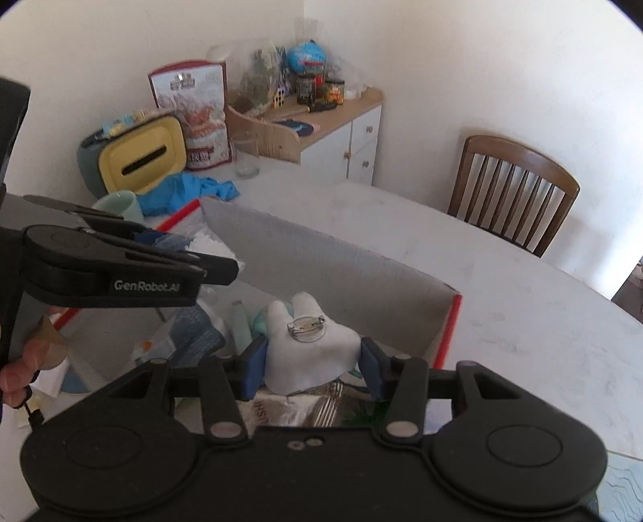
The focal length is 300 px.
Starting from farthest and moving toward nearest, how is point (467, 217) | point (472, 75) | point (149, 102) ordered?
point (467, 217) → point (472, 75) → point (149, 102)

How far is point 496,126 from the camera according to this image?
0.80 metres

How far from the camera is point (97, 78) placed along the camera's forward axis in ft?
1.26

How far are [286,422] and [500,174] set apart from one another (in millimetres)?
1038

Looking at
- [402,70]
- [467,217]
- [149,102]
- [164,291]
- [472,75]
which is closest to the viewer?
[164,291]

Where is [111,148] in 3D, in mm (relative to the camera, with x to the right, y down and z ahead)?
(-325, -200, 367)

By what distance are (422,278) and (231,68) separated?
71.3cm

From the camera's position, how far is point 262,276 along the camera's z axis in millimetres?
334

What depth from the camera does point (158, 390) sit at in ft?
0.22

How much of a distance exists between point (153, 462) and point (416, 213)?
49.1 cm

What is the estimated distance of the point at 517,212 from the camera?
0.89m

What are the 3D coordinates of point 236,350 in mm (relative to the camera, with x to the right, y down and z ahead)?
(-74, 72, 267)

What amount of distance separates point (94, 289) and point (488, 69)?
110.4cm

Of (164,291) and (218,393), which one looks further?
(164,291)

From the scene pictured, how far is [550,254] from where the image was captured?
37.54 inches

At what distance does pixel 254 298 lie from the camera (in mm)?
341

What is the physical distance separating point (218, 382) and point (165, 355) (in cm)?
17.5

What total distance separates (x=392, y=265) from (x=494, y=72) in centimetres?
94.3

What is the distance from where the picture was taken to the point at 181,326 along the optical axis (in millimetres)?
239

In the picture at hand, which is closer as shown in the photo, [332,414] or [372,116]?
[332,414]

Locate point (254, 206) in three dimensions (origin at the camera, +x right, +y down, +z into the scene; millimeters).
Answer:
(-97, -108, 471)

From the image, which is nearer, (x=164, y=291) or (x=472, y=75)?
(x=164, y=291)

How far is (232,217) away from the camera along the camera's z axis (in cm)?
29.6
